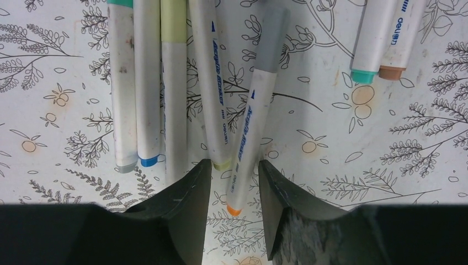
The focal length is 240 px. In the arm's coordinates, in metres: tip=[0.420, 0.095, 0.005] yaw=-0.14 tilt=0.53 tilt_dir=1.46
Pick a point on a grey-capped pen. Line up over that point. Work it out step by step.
Grey-capped pen: at (250, 126)
Where the gripper would land: (235, 164)
Gap right in the image ≈ 0.009 m
Gap up in the image ≈ 0.027 m
Image right, in the arm's axes = (cos(yaw), sin(yaw)) = (cos(-0.14), sin(-0.14)) = (0.990, -0.140)
Image up, in the arm's axes = (-sin(yaw), cos(yaw)) = (0.140, 0.990)
Move = gap right × image right + gap up × image up = 0.009 × (0.990, -0.140) + 0.027 × (0.140, 0.990) = (0.013, 0.025) m
Goal = tip + move = (0.420, 0.095) + (0.013, 0.025) = (0.433, 0.120) m
Length of the move = √(0.013² + 0.025²) = 0.028 m
Lined up before the move (within 0.02 m)? 0.028 ≥ 0.02, so no
